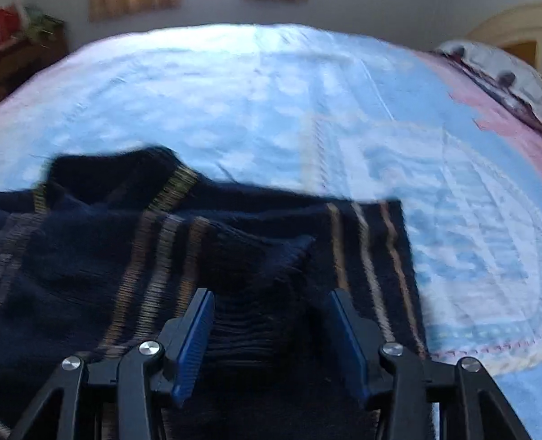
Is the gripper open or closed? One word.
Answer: Open
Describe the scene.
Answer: A dark navy piece of clothing or fabric with tan stripes lies on a bed, partly folded over itself. The bed is covered with a light blue and white patterned sheet. Two dark gripper fingers reach in from the bottom of the view.
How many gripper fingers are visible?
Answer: Two fingers
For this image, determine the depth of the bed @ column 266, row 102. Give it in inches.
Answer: 13.2 inches
